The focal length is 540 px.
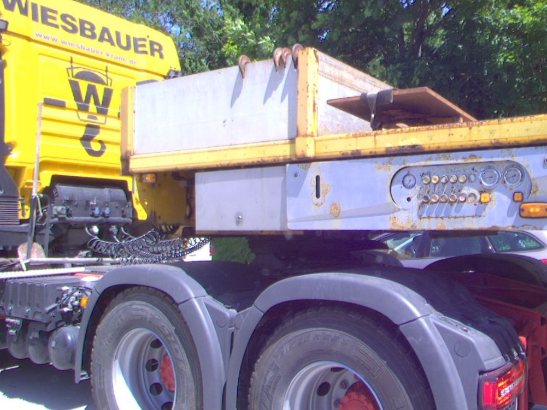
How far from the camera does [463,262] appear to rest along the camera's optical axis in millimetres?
3799

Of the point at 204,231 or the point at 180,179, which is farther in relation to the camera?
the point at 204,231

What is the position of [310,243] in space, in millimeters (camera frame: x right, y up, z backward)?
(218, -214, -3084)

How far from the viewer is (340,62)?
2.54 m

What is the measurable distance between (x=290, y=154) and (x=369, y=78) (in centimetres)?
56

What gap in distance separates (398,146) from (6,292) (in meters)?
3.76

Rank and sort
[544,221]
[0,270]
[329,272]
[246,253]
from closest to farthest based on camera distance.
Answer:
[544,221] < [246,253] < [329,272] < [0,270]

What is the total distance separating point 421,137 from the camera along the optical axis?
2.07 m

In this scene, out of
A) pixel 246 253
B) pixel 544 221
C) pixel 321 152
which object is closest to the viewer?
pixel 544 221

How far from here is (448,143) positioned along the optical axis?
2.02 metres

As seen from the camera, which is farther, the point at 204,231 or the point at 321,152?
the point at 204,231

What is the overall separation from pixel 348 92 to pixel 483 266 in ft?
6.00

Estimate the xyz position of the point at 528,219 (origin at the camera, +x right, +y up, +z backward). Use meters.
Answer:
(0.94, -0.05, -1.87)

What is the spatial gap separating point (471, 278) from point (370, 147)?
70.8 inches

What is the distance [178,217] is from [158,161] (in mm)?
549

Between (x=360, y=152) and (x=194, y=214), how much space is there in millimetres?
1633

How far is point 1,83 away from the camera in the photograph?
524cm

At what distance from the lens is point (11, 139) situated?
210 inches

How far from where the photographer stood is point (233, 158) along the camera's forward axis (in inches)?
106

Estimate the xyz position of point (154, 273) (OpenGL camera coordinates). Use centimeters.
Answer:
(-90, -51, -439)

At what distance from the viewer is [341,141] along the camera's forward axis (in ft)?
7.79

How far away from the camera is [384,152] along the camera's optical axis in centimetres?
231

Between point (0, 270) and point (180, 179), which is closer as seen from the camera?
point (180, 179)
